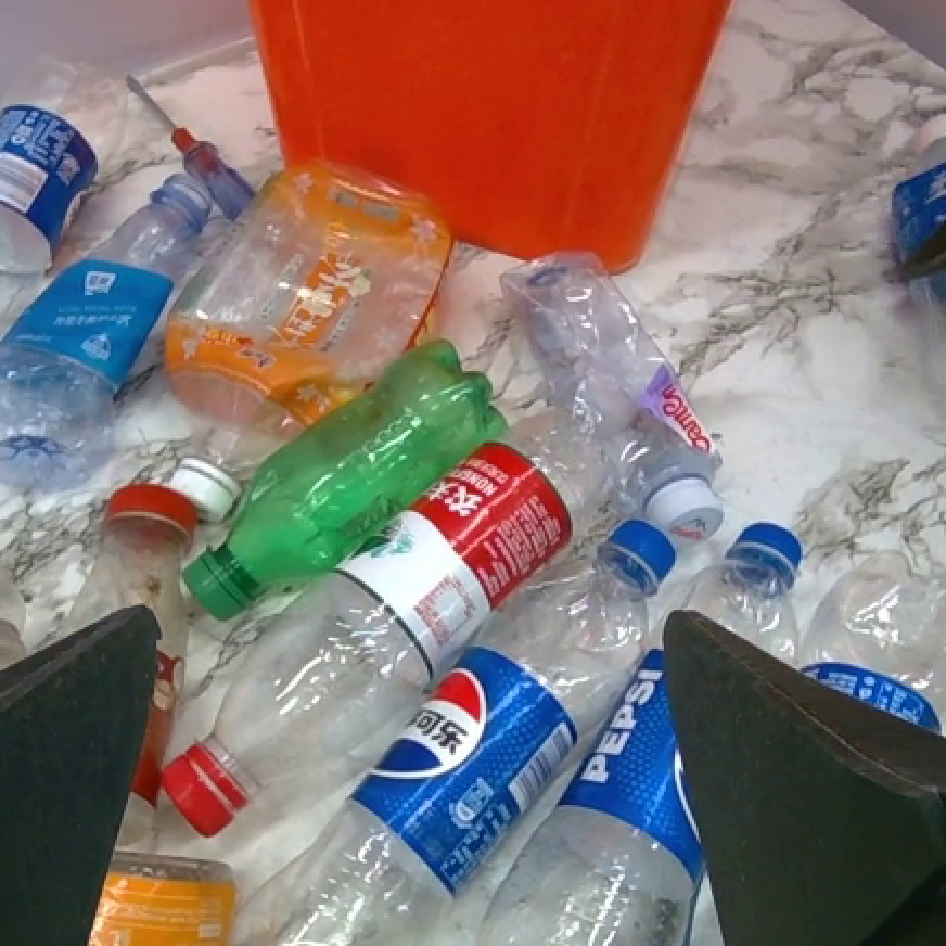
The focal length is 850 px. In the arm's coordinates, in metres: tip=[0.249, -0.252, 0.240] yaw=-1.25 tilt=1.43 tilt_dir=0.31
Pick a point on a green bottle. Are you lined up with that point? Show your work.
Green bottle: at (337, 484)
Going straight down, the gripper lands at: (412, 830)
Offset right in the image ≈ -0.034 m
Offset up in the image ≈ 0.144 m
Image right, in the arm's axes = (cos(yaw), sin(yaw)) = (cos(-1.25), sin(-1.25)) = (0.315, -0.949)
Image up, in the arm's axes = (-sin(yaw), cos(yaw)) = (0.949, 0.315)
Move = offset right × image right + offset up × image up = -0.034 × (0.315, -0.949) + 0.144 × (0.949, 0.315) = (0.126, 0.078) m
Goal = tip + move = (0.249, -0.252) + (0.126, 0.078) = (0.375, -0.174) m
Length of the move = √(0.126² + 0.078²) = 0.148 m
Lined up (within 0.02 m)? 0.148 ≥ 0.02, so no
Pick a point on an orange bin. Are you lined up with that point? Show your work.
Orange bin: at (534, 111)
Going straight down, the gripper lands at: (412, 830)
Offset right in the image ≈ 0.055 m
Offset up in the image ≈ 0.331 m
Image right, in the arm's axes = (cos(yaw), sin(yaw)) = (cos(-1.25), sin(-1.25)) = (0.315, -0.949)
Image up, in the arm's axes = (-sin(yaw), cos(yaw)) = (0.949, 0.315)
Move = offset right × image right + offset up × image up = 0.055 × (0.315, -0.949) + 0.331 × (0.949, 0.315) = (0.331, 0.052) m
Goal = tip + move = (0.249, -0.252) + (0.331, 0.052) = (0.580, -0.200) m
Length of the move = √(0.331² + 0.052²) = 0.335 m
Lined up (within 0.02 m)? 0.335 ≥ 0.02, so no
